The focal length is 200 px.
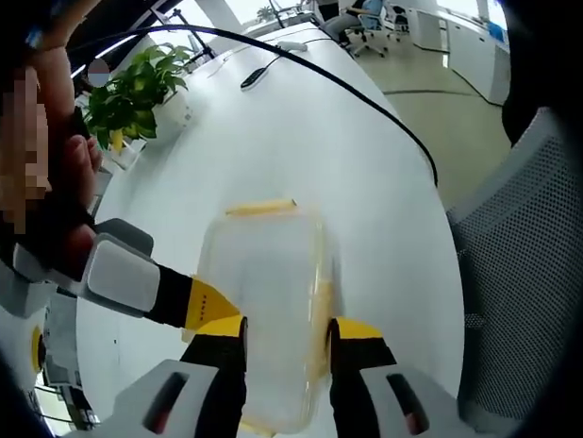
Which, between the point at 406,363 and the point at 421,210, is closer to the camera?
the point at 406,363

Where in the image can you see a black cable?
(322, 73)

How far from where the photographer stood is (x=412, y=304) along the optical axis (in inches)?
5.83

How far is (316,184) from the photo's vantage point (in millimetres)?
242

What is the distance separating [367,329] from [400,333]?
97mm

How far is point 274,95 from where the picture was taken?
0.389m

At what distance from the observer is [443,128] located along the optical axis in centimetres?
111.7

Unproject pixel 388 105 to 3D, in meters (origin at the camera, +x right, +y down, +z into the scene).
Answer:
(0.162, -0.192, 0.268)

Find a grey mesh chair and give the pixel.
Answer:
(528,276)

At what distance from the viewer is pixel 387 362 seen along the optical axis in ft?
0.192

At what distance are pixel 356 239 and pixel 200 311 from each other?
0.160 meters

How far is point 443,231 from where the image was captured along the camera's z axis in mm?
164

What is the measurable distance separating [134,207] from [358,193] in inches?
21.46

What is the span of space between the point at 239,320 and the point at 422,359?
0.168 m

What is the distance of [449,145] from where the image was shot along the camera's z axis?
3.441ft

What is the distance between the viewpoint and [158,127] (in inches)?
16.60

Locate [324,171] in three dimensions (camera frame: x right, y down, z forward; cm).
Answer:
(4.2, -6.0, 24.6)

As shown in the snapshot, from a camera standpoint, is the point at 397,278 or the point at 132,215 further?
the point at 132,215

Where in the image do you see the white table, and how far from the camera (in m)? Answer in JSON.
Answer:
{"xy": [369, 181], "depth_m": 0.219}

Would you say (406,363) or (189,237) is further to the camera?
(189,237)

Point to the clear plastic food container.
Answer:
(265, 295)

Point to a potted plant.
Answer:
[133, 96]
